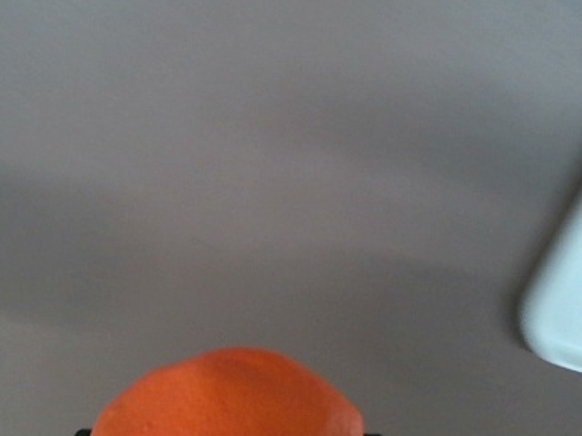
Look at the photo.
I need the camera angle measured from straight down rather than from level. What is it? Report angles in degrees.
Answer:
19°.
